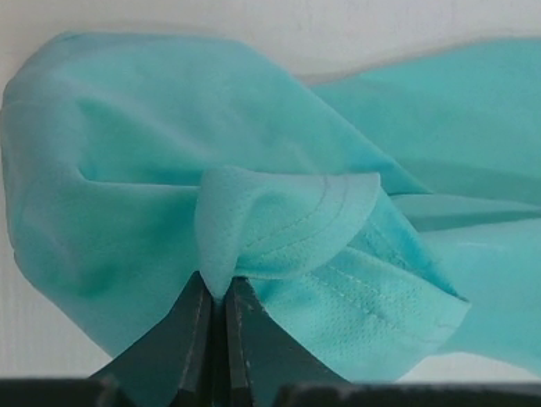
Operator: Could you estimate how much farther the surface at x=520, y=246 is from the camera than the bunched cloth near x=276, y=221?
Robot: Around 0.150 metres.
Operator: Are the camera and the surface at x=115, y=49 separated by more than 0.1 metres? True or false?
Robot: True.
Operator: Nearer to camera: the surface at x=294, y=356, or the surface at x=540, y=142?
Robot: The surface at x=294, y=356.
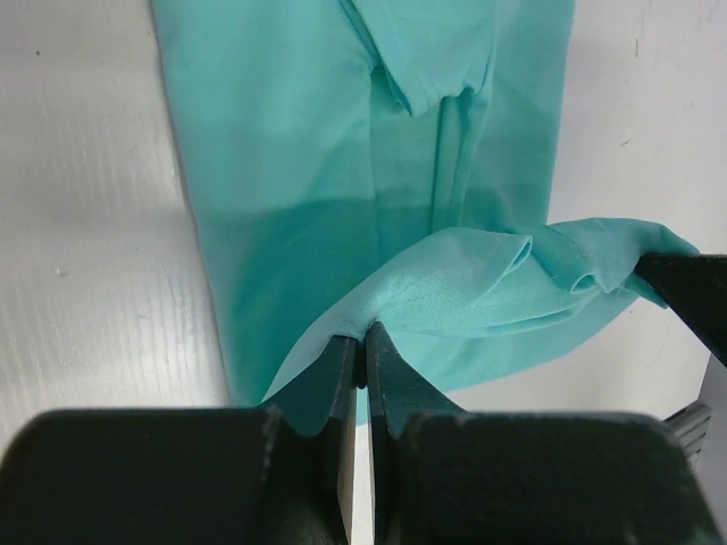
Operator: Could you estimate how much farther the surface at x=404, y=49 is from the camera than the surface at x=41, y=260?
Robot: Around 0.030 metres.
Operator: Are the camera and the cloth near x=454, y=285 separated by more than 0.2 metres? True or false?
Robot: False.
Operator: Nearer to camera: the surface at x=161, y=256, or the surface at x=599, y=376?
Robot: The surface at x=161, y=256.
